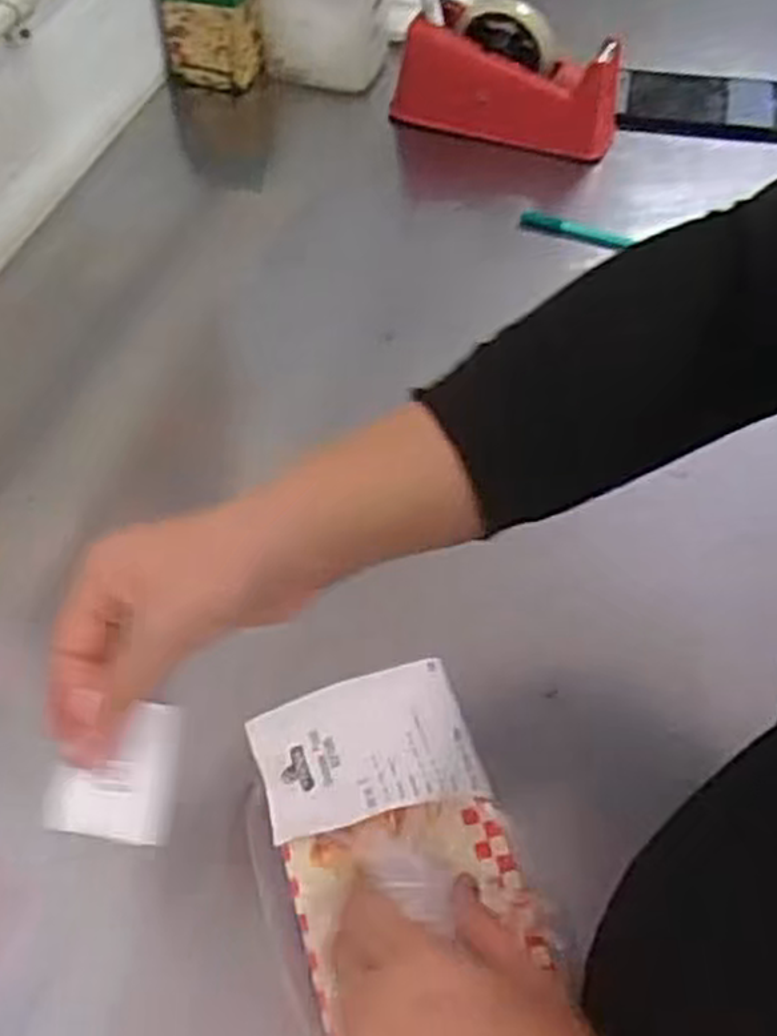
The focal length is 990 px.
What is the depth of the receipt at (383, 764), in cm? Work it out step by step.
Endpoints: (260, 778), (466, 727)
Real span ≈ 11.1 cm
Span in pixels = √((466 − 260)² + (778 − 727)²) = 212 px
Depth = focal length × real span / span in pixels = 990 × 11.1 / 212 = 51.8 cm
